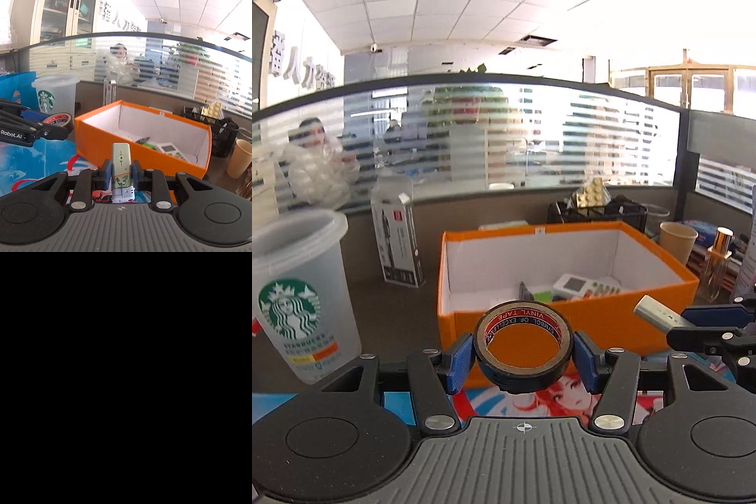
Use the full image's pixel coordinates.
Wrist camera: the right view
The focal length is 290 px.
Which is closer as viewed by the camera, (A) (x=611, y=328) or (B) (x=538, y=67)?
(A) (x=611, y=328)

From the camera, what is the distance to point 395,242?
0.44m

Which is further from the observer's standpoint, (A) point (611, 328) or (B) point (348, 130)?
(B) point (348, 130)

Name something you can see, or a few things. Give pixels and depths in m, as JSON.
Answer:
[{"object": "lighter", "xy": [657, 312], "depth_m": 0.187}, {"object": "tall carton", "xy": [397, 240], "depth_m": 0.439}, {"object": "orange box", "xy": [609, 323], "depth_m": 0.266}]

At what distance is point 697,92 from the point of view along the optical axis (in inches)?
123.33

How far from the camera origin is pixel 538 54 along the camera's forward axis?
459.7cm

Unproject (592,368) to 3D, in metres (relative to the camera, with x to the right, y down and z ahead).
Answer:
(0.033, 0.045, 0.101)

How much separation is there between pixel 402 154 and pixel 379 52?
484.5 cm

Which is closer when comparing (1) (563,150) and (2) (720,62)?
(1) (563,150)

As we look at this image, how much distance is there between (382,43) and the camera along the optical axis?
3.42m

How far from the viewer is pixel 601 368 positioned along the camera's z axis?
0.322 ft

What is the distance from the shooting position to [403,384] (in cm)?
8.9

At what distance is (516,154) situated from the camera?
1.677ft

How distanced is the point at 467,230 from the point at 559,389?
33.6 cm

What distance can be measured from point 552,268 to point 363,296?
1.058 feet

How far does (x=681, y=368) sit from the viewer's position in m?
0.08

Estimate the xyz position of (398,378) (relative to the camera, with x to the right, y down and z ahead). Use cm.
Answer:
(-3.7, 4.3, 8.8)

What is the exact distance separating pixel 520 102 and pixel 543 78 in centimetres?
6.9
